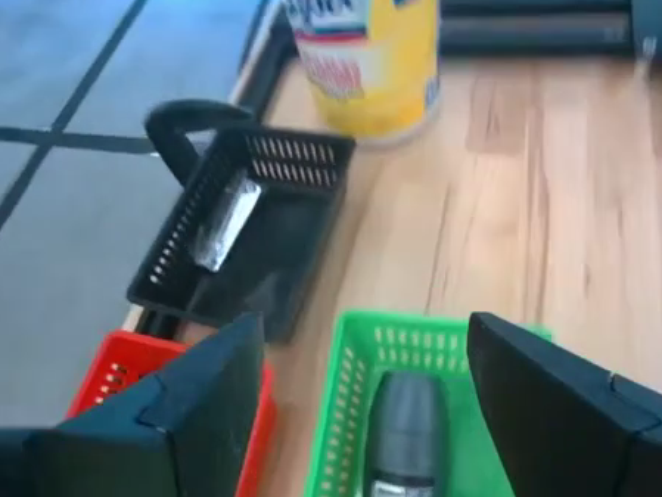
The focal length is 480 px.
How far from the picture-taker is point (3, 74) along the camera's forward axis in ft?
6.920

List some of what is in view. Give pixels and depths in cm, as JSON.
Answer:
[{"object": "black tray", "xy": [248, 233], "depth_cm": 37.5}, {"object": "green tray", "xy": [357, 394], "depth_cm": 28.4}]

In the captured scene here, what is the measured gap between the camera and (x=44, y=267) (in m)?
1.502

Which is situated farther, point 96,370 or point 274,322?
point 274,322

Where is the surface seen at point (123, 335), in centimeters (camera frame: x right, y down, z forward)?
(-12.6, 5.3, 28.8)

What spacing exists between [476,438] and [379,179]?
0.200 metres

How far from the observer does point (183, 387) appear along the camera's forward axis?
0.068 m

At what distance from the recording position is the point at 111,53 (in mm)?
2019

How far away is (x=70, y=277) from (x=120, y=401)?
1601mm

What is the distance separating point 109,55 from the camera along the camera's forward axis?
2.022m

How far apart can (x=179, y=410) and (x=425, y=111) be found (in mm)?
352

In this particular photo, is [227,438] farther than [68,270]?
No

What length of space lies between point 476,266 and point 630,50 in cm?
22.7

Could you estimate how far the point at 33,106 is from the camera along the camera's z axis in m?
1.941

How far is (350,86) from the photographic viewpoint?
340 mm

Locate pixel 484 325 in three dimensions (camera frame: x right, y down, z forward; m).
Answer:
(0.032, 0.016, 0.098)

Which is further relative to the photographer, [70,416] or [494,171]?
[494,171]

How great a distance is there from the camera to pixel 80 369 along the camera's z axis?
4.263ft
